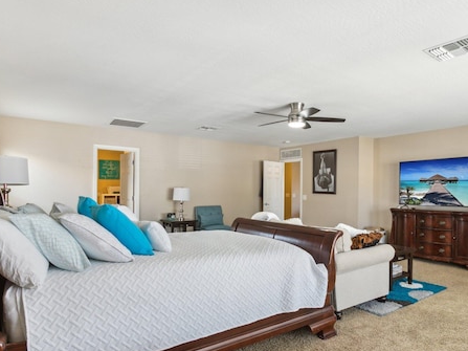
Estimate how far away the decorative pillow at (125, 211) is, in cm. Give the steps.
Edges: (113, 204), (136, 224)
Physical size ≈ 28.2 cm
Size in the image = √((136 − 113)² + (224 − 204)²) = 30 px
Focal length ≈ 320 px
Depth = focal length × physical size / size in the image = 320 × 28.2 / 30 = 300.8 cm
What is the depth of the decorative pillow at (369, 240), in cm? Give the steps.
Edges: (351, 241), (383, 236)
Physical size ≈ 32.2 cm
Size in the image = √((383 − 351)² + (241 − 236)²) = 32 px
Depth = focal length × physical size / size in the image = 320 × 32.2 / 32 = 322.0 cm
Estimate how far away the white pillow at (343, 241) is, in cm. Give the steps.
Edges: (343, 227), (343, 252)
Physical size ≈ 23.0 cm
Size in the image = 252 − 227 = 25 px
Depth = focal length × physical size / size in the image = 320 × 23.0 / 25 = 294.4 cm
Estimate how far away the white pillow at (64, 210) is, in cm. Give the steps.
Edges: (52, 204), (77, 213)
Physical size ≈ 19.0 cm
Size in the image = √((77 − 52)² + (213 − 204)²) = 27 px
Depth = focal length × physical size / size in the image = 320 × 19.0 / 27 = 225.2 cm
